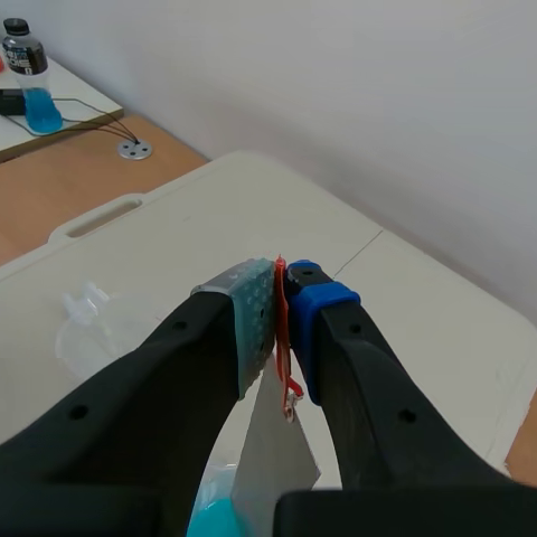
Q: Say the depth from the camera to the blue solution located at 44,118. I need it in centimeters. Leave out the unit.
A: 94.3
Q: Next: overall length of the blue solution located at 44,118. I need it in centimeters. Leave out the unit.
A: 9.4
